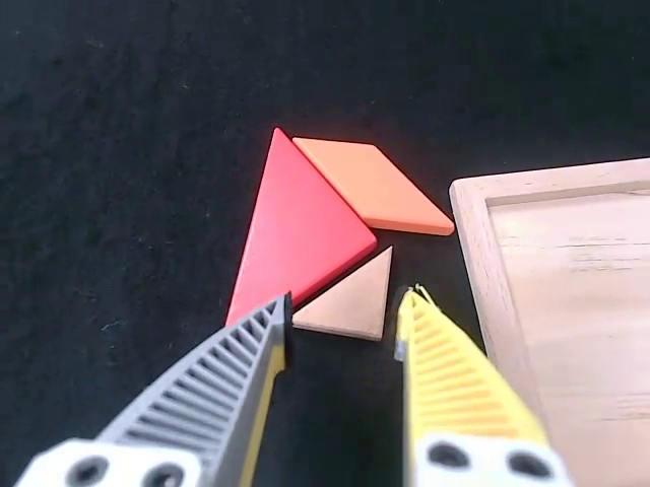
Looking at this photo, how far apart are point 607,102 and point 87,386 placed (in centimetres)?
23.5

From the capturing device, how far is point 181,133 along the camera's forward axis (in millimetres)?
200

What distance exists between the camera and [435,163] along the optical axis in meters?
0.190

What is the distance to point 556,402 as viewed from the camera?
0.149m

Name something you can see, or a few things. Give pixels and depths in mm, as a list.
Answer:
- small tan triangle (350, 305): 159 mm
- red triangle (296, 228): 169 mm
- tray (472, 233): 172 mm

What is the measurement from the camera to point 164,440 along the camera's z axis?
8.2 cm

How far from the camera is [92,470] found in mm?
73

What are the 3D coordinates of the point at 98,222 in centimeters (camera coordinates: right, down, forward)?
(-8.5, -0.6, 18.3)

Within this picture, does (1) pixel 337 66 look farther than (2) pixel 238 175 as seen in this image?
Yes

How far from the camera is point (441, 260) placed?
0.563 feet

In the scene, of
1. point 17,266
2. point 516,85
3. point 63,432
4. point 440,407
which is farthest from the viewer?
point 516,85

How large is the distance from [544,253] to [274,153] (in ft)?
0.357

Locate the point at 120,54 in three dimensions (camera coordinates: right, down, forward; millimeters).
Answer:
(-92, -87, 220)

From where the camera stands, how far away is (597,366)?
154 mm

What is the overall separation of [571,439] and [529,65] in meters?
0.156

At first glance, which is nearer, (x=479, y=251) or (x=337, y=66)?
(x=479, y=251)

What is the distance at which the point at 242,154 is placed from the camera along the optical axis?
194 mm

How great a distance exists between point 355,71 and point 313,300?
11.2 centimetres
